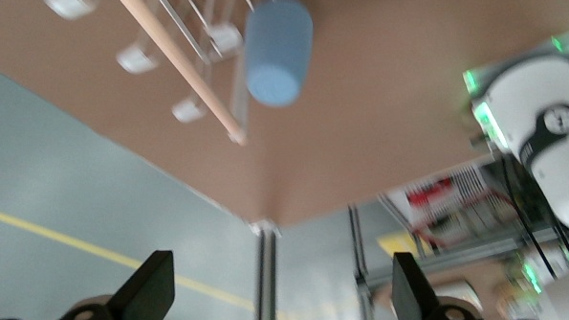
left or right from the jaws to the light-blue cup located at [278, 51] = left
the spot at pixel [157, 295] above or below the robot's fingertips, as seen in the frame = below
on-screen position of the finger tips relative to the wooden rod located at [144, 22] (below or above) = below
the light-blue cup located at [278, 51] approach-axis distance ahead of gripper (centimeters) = 21
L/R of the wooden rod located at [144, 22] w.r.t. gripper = left
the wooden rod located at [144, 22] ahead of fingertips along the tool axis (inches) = 2
